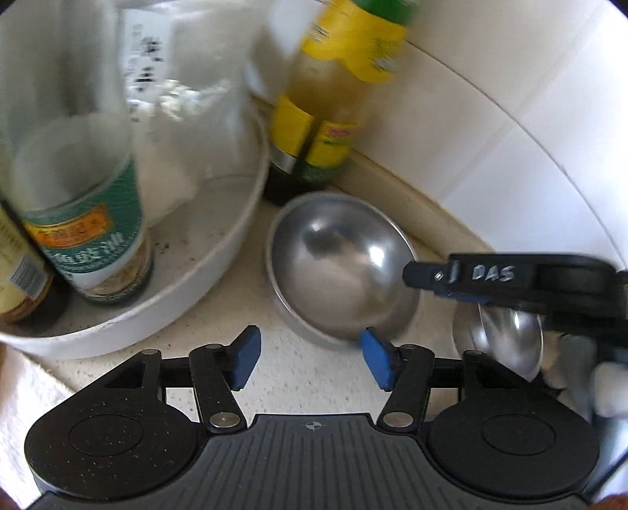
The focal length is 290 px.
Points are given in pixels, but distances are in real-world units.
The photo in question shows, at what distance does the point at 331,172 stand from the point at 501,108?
0.175m

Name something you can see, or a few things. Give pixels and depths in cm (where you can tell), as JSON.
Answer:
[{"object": "white tub", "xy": [220, 271]}, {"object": "steel bowl", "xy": [340, 267], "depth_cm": 23.1}]

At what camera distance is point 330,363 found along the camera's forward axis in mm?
193

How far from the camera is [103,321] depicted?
14.6 centimetres

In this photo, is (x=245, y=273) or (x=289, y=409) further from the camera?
(x=245, y=273)

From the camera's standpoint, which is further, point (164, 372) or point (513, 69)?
point (513, 69)

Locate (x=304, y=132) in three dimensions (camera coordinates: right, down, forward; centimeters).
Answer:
(-0.8, -10.5, 21.5)

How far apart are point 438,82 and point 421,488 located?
28.4 cm

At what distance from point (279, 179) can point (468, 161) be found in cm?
18.9

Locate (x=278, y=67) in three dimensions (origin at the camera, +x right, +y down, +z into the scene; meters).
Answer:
(-0.034, -0.186, 0.230)

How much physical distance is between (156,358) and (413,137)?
28.5 cm

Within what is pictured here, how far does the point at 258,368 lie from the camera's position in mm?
175

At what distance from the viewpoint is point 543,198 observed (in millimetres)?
241

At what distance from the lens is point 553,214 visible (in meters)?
0.245

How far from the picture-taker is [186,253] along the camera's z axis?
0.192m

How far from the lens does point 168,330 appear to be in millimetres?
164

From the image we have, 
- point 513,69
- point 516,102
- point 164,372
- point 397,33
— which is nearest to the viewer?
point 164,372

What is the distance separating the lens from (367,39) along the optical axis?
0.479 ft
